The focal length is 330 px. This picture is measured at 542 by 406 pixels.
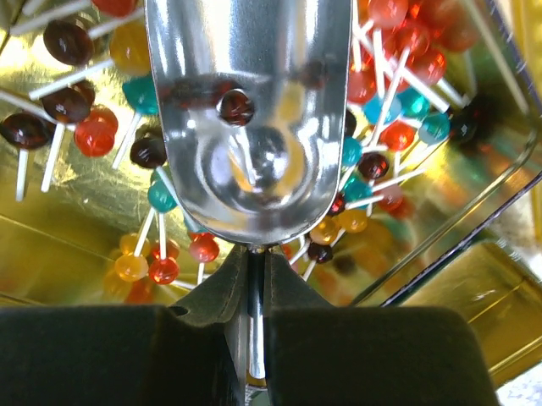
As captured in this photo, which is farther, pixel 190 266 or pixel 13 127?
pixel 190 266

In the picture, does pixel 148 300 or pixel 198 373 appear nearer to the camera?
pixel 198 373

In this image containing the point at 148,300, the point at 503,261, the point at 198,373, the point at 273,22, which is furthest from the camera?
the point at 503,261

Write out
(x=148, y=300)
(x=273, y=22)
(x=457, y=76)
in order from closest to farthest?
(x=273, y=22) < (x=457, y=76) < (x=148, y=300)

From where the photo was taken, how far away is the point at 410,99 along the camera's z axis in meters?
0.139

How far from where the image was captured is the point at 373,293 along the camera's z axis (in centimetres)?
16.0

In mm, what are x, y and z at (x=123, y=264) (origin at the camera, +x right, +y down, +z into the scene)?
(-71, 28, 156)

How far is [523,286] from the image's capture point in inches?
10.16

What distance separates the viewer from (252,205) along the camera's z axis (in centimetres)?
12.3

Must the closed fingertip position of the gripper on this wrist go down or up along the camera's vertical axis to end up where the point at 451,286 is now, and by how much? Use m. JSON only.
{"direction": "down", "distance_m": 0.042}

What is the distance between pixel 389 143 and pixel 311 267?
0.264 ft

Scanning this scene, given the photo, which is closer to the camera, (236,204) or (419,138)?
(236,204)

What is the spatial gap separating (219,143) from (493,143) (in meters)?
0.120

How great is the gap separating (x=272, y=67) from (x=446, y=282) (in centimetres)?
21.6

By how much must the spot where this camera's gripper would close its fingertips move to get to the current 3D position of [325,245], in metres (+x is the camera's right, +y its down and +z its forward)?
(0.034, 0.002, 0.030)

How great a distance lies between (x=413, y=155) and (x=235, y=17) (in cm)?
11.0

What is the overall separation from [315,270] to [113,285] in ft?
0.345

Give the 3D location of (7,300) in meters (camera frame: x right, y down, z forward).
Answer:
(-0.094, 0.034, 0.117)

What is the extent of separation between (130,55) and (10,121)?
4.7 cm

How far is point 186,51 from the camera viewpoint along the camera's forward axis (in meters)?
0.096

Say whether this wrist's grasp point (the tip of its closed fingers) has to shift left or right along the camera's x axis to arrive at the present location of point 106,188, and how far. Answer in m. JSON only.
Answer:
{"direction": "left", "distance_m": 0.066}

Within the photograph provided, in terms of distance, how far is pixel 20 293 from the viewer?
0.121 m

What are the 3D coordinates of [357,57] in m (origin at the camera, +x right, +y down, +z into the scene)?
(0.032, -0.056, 0.126)

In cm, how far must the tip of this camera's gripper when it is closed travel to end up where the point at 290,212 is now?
3.2

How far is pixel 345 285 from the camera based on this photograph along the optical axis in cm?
17.7

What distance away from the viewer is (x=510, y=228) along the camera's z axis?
9.00 inches

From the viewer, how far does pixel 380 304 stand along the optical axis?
15.3 centimetres
